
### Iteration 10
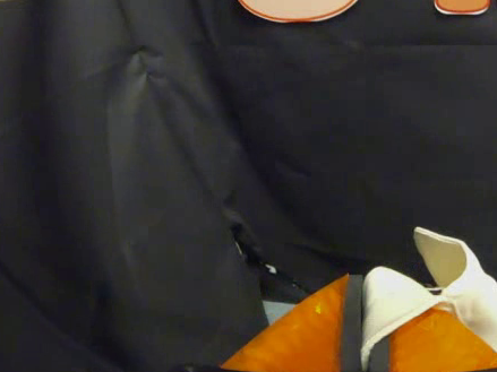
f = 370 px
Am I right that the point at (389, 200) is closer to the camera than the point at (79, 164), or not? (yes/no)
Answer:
no
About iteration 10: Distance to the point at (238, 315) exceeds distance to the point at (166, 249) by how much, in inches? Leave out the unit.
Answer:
7.4
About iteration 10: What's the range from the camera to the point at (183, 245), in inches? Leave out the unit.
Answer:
35.7

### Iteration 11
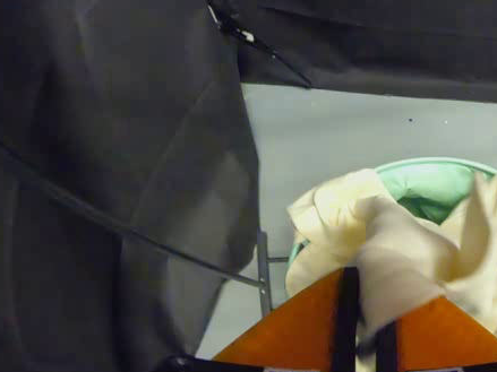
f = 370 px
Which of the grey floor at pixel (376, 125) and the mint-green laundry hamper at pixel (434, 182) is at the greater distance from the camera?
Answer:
grey floor
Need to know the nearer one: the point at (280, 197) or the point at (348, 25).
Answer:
point at (348, 25)
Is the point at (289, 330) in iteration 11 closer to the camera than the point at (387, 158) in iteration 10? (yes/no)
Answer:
yes

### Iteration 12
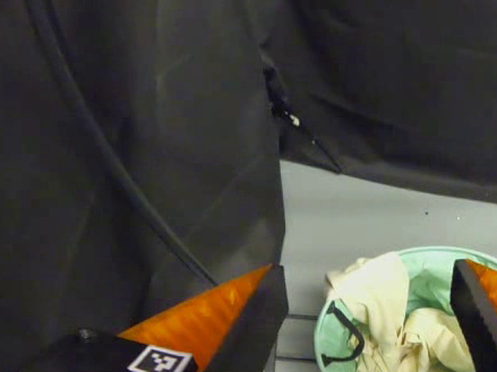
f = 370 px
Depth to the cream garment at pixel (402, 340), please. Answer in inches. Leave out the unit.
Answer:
27.2
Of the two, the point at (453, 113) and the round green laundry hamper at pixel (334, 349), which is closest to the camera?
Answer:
round green laundry hamper at pixel (334, 349)
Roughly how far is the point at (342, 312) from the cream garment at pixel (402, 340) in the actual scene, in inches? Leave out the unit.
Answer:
9.8
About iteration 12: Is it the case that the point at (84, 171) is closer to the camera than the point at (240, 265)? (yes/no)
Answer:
yes
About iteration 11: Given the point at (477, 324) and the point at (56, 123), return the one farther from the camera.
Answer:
point at (56, 123)
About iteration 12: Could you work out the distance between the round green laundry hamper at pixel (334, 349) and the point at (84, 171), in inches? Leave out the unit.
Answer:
20.4
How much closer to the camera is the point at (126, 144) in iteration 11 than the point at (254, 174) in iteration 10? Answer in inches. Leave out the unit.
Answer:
10.7
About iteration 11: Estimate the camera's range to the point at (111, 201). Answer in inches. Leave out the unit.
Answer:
30.1
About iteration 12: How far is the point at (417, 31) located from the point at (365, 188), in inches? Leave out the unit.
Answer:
27.5
